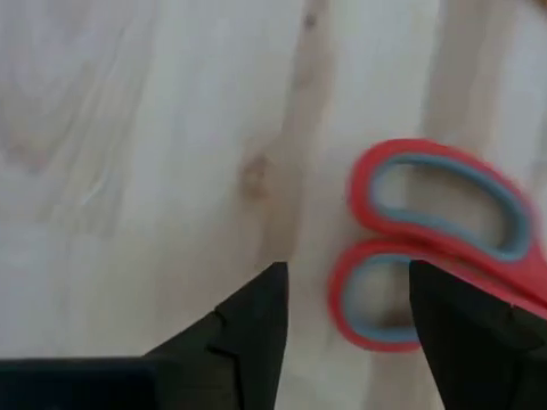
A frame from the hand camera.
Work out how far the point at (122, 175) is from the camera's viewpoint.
I'd say 121 mm.
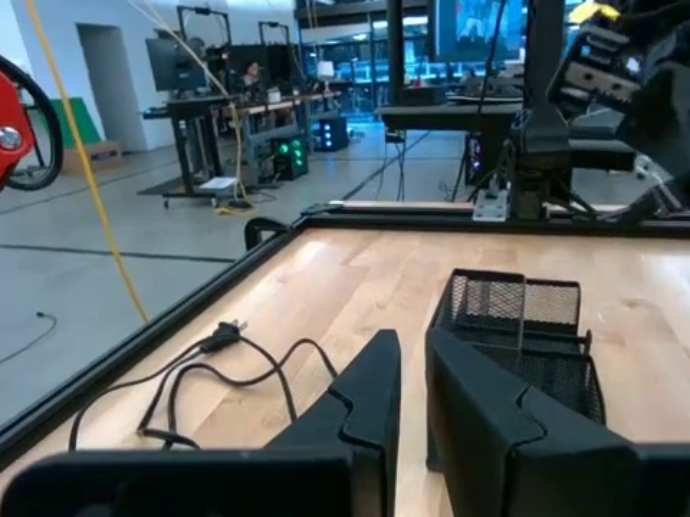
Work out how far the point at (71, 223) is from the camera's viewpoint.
I'd say 4006 mm.
